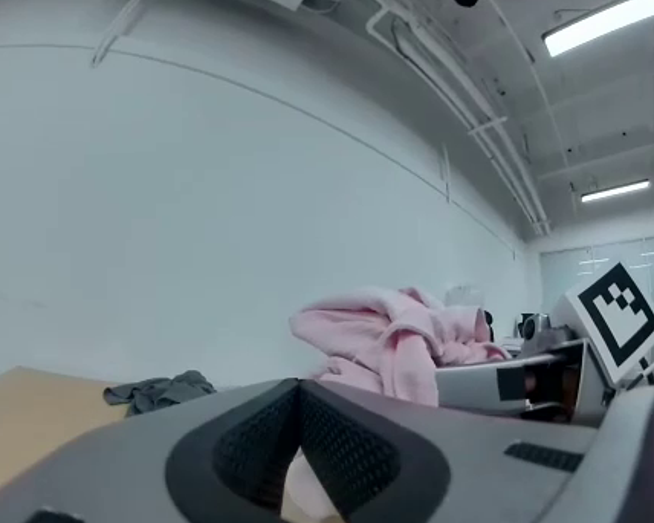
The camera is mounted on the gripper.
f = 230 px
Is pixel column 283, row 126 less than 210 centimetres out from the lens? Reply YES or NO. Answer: YES
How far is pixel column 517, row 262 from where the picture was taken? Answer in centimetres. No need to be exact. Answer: Roughly 367 centimetres
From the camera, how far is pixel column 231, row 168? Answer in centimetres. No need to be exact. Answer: Roughly 93 centimetres
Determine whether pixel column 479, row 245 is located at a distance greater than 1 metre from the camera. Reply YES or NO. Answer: YES
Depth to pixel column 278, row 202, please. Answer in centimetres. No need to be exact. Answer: Roughly 105 centimetres
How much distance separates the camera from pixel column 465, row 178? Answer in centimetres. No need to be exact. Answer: Roughly 247 centimetres
